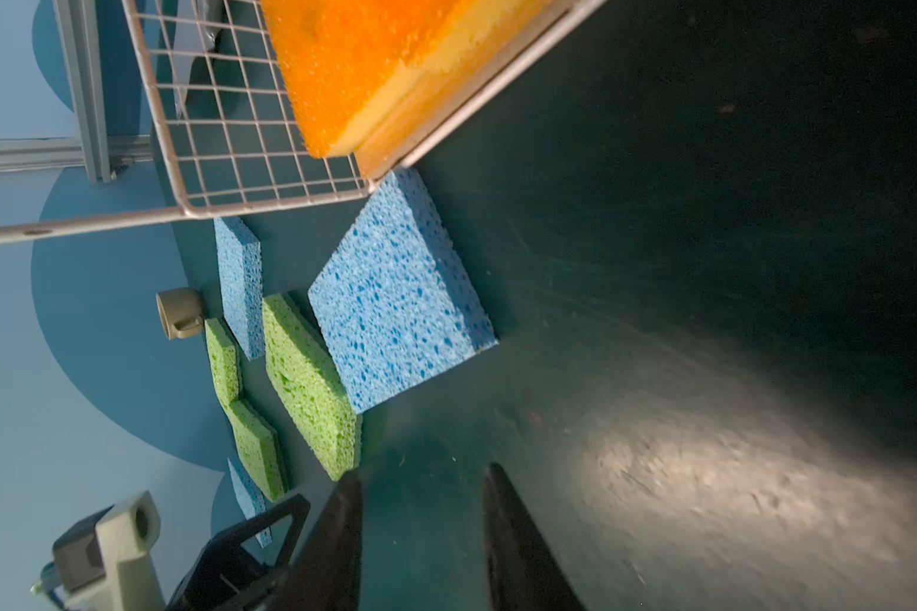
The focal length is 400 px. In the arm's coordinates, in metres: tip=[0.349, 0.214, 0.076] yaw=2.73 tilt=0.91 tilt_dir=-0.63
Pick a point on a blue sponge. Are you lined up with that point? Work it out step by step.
Blue sponge: pixel (401, 315)
Spot straight below the gripper: (562, 380)
Gap right in the picture ≈ -0.068 m
Gap up in the picture ≈ 0.004 m
Picture right, in the arm's axes = (cos(yaw), sin(yaw)) = (cos(2.73), sin(2.73)) = (-0.916, 0.400)
Picture up, in the arm's axes = (-sin(yaw), cos(yaw)) = (-0.400, -0.916)
Move = gap right × picture right + gap up × picture up = -0.068 × (-0.916, 0.400) + 0.004 × (-0.400, -0.916) = (0.061, -0.031) m
Goal = tip + move = (0.349, 0.214) + (0.061, -0.031) = (0.410, 0.183) m
Length of the move = √(0.061² + (-0.031)²) = 0.068 m
Lined up (within 0.02 m)? 0.068 ≥ 0.02, so no
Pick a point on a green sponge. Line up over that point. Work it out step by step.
Green sponge: pixel (298, 362)
Spot straight below the gripper: (562, 380)
Gap right in the picture ≈ -0.174 m
Gap up in the picture ≈ -0.064 m (measured parallel to the ground, though from here the point appears above the landing spot)
Picture right, in the arm's axes = (cos(yaw), sin(yaw)) = (cos(2.73), sin(2.73)) = (-0.916, 0.400)
Picture up, in the arm's axes = (-sin(yaw), cos(yaw)) = (-0.400, -0.916)
Move = gap right × picture right + gap up × picture up = -0.174 × (-0.916, 0.400) + (-0.064) × (-0.400, -0.916) = (0.185, -0.011) m
Goal = tip + move = (0.349, 0.214) + (0.185, -0.011) = (0.534, 0.203) m
Length of the move = √(0.185² + (-0.011)²) = 0.185 m
Lined up to begin with (within 0.02 m)? 0.185 ≥ 0.02, so no
